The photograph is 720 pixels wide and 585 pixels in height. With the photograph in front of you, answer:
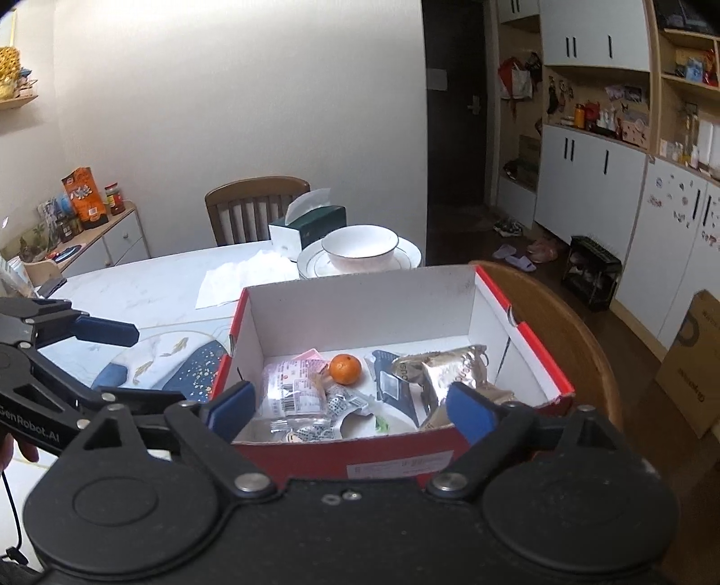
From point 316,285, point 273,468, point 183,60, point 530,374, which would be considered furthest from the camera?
point 183,60

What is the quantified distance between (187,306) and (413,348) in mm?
400

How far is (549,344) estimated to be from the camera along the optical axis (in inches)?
17.78

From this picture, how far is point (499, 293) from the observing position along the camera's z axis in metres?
0.33

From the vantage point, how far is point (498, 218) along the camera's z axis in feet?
9.19

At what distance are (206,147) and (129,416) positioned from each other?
54.91 inches

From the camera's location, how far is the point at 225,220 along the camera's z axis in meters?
1.34

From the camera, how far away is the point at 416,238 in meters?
1.53

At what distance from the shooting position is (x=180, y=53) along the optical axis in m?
0.91

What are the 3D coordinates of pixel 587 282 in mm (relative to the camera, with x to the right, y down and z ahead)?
(1516, -164, 1784)

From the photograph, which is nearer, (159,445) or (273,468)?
(159,445)

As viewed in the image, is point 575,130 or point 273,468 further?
point 575,130

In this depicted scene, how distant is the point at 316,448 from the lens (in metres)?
0.21

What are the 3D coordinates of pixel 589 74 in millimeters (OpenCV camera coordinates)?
(1631, -1604, 1434)

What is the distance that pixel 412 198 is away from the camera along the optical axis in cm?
141.3

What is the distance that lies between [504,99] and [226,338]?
3098 millimetres

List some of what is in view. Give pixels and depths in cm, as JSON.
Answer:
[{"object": "red shoebox", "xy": [396, 464], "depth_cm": 23.0}, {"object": "crumpled silver foil packet", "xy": [455, 369], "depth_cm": 27.1}]

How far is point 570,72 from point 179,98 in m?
2.46
